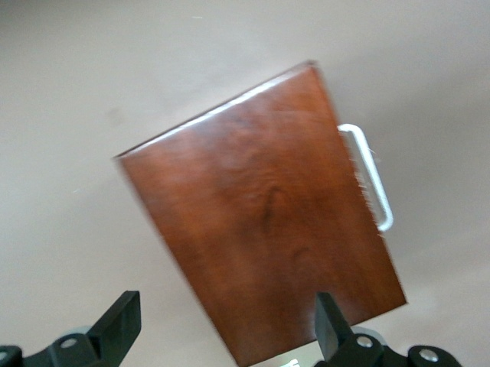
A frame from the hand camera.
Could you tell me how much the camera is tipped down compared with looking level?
77°
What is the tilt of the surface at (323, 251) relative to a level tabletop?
0°
